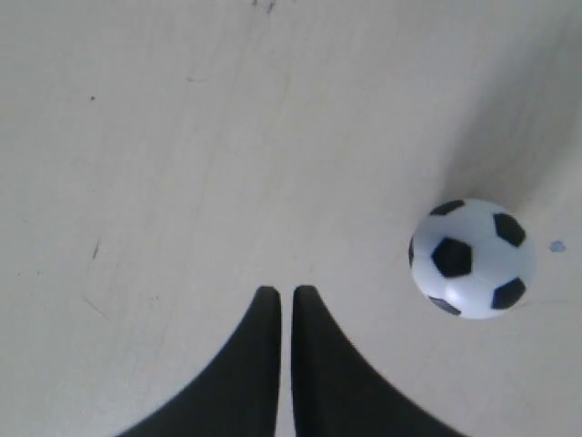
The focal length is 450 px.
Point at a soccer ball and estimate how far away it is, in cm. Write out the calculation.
Pixel: (471, 257)
Opposite edges: (430, 300), (513, 217)
Span in pixels = sqrt((513 - 430)^2 + (300 - 217)^2) = 117 px
Physical span ≈ 3.3 cm
Distance = focal length * physical span / span in pixels = 450 * 3.3 / 117 = 12.7 cm
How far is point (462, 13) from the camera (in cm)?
13.6
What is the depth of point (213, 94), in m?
0.15
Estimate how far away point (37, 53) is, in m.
0.16
